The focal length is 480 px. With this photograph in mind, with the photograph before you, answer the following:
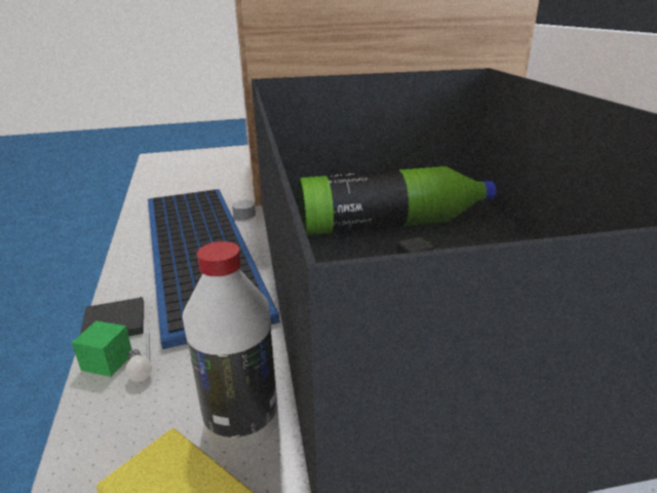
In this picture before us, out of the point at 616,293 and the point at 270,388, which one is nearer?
the point at 616,293

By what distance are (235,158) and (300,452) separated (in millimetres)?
835

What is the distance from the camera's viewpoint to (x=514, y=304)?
0.862 ft

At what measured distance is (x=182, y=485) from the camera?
0.343 m

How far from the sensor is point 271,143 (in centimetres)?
42.2

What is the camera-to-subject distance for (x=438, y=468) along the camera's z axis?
0.316m

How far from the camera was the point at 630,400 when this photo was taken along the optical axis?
32.0 cm

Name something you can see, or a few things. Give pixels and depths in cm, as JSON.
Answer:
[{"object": "cylinder", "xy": [243, 210], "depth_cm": 80.5}, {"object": "block", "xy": [102, 348], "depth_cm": 46.5}, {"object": "bulb", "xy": [138, 367], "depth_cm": 46.3}, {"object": "bottle", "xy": [386, 199], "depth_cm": 71.3}]

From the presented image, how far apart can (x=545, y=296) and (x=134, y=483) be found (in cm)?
30.5

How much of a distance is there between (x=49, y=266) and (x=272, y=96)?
6.363ft

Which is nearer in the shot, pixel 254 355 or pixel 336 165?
pixel 254 355

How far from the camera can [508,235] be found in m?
0.737

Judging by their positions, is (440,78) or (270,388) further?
(440,78)

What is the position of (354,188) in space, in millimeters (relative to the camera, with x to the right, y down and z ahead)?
(38, -85, 709)

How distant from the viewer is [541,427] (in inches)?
12.44

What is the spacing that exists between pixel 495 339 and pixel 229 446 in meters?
0.245

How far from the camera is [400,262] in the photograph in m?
0.236

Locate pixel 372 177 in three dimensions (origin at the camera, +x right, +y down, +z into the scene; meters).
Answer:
(0.066, -0.104, 0.725)
